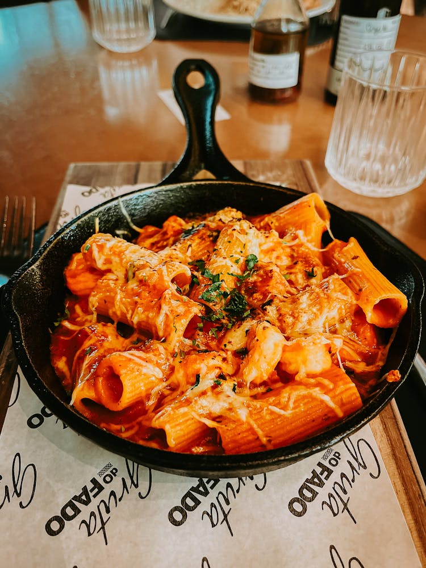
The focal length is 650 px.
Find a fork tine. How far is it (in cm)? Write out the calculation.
Position in the image: (32, 228)
Opposite edges: (29, 257), (33, 197)
Apparent size = √((33 - 29)² + (257 - 197)²) = 60 px
Real size ≈ 3.6 cm
Distance from the camera = focal length · real size / apparent size = 650 · 3.6 / 60 = 39.0 cm
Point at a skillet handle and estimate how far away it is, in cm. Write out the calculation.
Position in the image: (199, 126)
Opposite edges: (192, 59), (215, 178)
Apparent size = √((215 - 192)² + (178 - 59)²) = 121 px
Real size ≈ 6.8 cm
Distance from the camera = focal length · real size / apparent size = 650 · 6.8 / 121 = 36.5 cm
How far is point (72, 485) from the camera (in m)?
0.276
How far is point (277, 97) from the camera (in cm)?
52.3
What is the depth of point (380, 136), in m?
0.417
